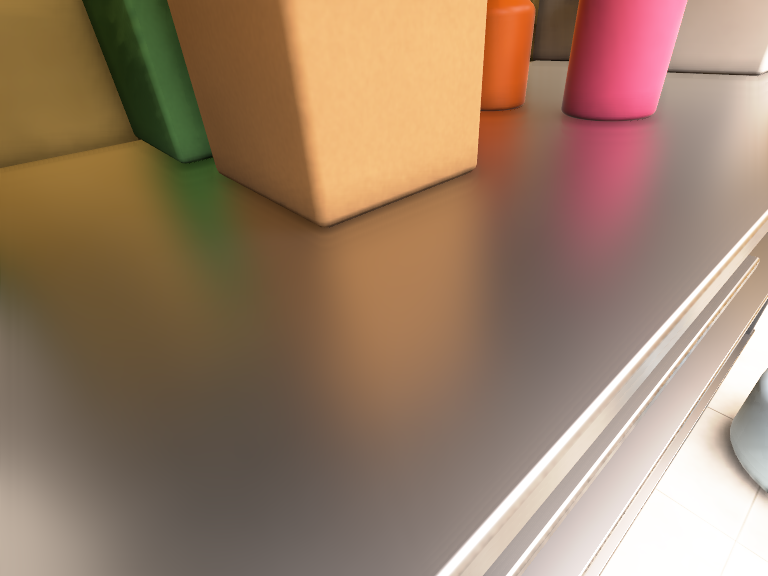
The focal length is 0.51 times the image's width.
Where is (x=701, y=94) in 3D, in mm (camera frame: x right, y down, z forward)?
(588, -359, 753)

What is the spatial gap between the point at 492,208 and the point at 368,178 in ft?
0.394

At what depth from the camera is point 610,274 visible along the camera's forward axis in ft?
0.918

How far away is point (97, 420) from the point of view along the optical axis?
0.661ft

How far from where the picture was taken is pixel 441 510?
0.507 ft

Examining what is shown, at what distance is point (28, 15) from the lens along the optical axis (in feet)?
1.917

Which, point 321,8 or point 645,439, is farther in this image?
point 645,439

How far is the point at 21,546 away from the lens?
0.503 feet

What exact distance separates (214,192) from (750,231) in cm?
51.2

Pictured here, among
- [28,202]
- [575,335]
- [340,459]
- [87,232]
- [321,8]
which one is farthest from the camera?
[28,202]

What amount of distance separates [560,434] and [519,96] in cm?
71.1

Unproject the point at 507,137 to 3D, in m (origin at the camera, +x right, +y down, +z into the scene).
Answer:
(0.179, -0.218, 0.590)

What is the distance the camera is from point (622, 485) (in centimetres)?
70.1

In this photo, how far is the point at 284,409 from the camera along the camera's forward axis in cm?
20.0

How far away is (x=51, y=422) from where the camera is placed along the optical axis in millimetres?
202

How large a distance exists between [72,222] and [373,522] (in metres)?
0.446

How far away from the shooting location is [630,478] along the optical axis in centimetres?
71.0

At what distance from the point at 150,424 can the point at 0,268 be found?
27.2 cm

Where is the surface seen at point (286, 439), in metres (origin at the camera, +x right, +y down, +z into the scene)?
(-0.044, 0.069, 0.185)

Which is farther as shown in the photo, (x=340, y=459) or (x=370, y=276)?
(x=370, y=276)

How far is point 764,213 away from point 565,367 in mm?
280

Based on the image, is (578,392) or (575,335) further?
(575,335)

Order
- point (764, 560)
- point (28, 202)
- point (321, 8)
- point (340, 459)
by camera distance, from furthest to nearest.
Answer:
point (764, 560) → point (28, 202) → point (321, 8) → point (340, 459)
